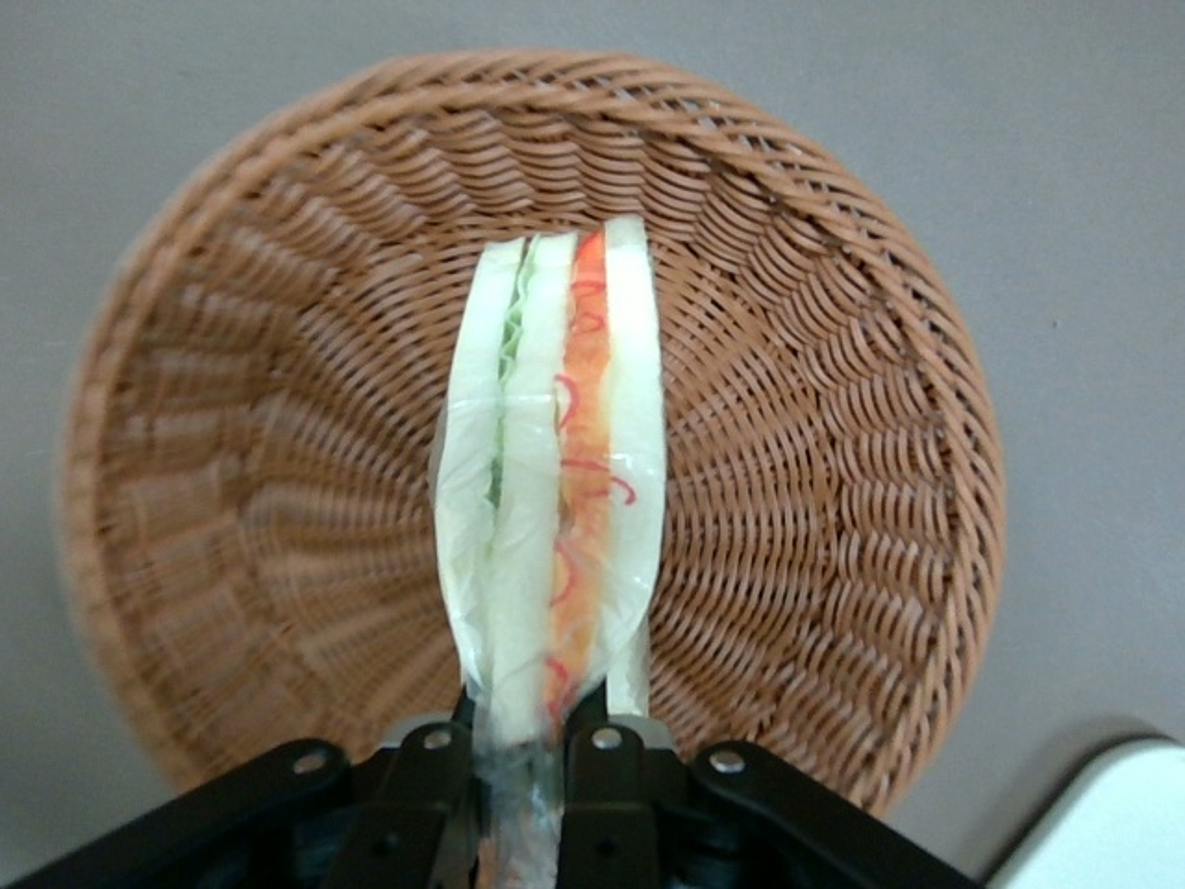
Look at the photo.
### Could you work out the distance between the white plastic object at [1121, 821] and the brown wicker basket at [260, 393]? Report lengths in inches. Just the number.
15.1

